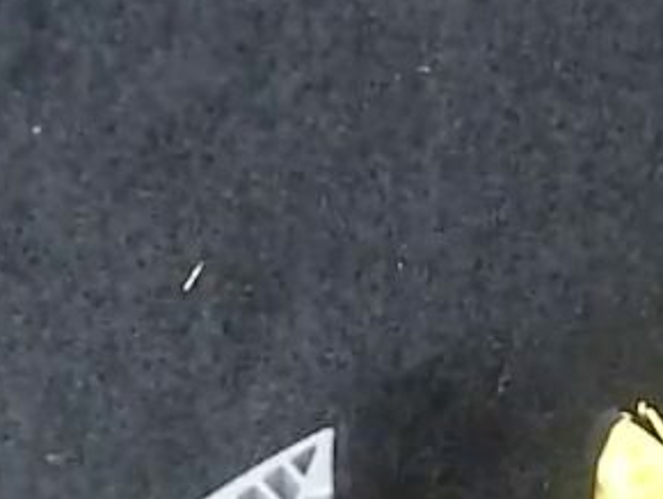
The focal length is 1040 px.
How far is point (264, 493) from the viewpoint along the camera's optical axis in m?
0.113

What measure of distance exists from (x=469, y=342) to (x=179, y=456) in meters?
0.041

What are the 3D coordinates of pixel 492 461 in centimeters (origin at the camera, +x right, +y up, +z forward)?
(2.1, -2.8, 13.6)

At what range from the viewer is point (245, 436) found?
0.447 feet

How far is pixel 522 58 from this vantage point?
140 mm

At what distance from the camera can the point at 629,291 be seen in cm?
13.7

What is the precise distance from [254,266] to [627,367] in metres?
0.051

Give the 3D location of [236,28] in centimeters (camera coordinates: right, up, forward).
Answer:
(-1.2, 2.9, 14.0)

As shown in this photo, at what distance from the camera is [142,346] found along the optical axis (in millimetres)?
137

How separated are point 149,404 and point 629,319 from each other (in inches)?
2.54

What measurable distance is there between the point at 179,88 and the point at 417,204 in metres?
0.035

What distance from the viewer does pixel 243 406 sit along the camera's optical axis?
5.37 inches

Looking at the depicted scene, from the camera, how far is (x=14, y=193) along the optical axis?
5.48 inches

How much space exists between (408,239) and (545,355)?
0.024m

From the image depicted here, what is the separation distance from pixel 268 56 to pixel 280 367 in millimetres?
41

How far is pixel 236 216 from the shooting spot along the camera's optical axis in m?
0.139

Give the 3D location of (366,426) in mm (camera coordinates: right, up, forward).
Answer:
(5, -23, 136)

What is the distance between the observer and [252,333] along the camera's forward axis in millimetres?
137
